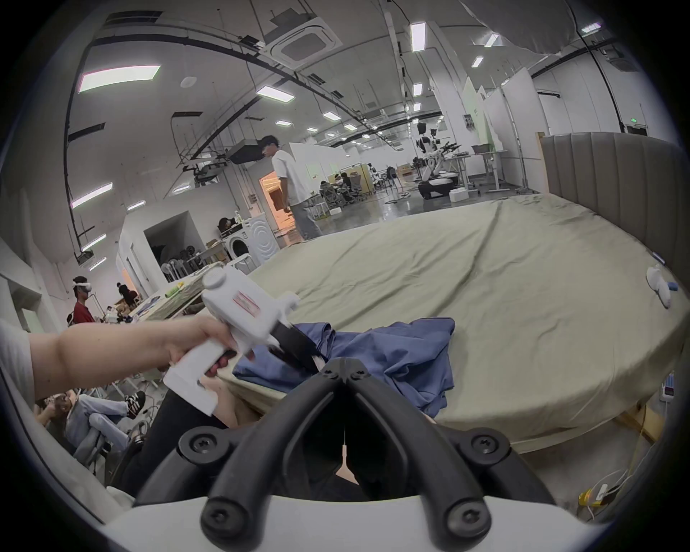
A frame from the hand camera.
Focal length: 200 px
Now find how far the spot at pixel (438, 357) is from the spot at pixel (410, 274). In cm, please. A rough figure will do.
roughly 32 centimetres
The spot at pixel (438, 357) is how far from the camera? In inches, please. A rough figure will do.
roughly 10 inches
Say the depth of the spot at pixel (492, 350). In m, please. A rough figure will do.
roughly 0.25 metres
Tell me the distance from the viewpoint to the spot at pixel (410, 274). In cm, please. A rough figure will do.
roughly 55 centimetres
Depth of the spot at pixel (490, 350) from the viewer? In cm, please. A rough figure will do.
roughly 25 centimetres
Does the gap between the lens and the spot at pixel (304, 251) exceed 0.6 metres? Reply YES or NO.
YES
